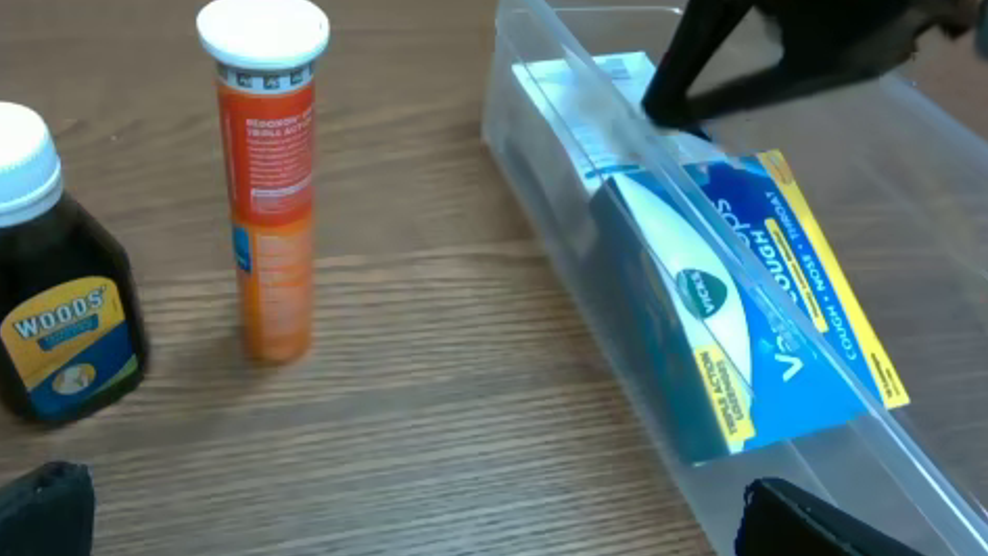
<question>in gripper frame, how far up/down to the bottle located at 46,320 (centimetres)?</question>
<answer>3.1 centimetres down</answer>
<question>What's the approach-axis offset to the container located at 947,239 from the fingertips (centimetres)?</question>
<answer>Approximately 17.3 centimetres</answer>
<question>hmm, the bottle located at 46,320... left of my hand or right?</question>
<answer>Left</answer>
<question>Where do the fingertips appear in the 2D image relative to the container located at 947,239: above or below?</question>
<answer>Below</answer>
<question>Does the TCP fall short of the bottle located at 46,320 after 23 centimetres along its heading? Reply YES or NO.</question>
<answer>NO</answer>
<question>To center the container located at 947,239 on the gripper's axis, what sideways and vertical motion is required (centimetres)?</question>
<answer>21.1 centimetres right; 3.6 centimetres down</answer>
